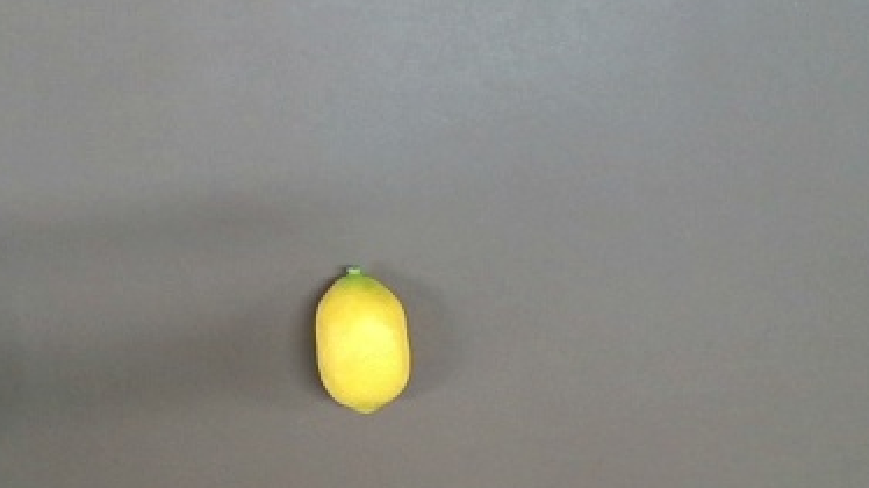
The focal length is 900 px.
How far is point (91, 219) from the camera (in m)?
0.600
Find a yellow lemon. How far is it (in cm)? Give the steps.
Pixel: (358, 317)
Edge pixels: (363, 273), (363, 412)
Size in the image = 412 - 273 = 139 px
True size ~ 8.8 cm
Depth = focal length * true size / size in the image = 900 * 8.8 / 139 = 57.0 cm
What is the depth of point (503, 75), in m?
0.592
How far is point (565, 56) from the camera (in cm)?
59.1
